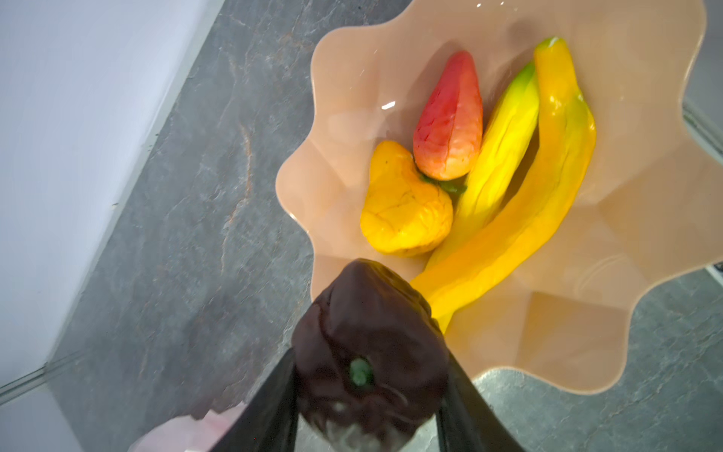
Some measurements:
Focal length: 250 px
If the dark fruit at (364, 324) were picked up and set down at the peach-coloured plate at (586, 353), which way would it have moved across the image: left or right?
right
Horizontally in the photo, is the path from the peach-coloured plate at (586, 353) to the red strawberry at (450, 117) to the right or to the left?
left
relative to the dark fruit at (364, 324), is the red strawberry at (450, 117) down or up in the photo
up
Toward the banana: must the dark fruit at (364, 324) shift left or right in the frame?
right
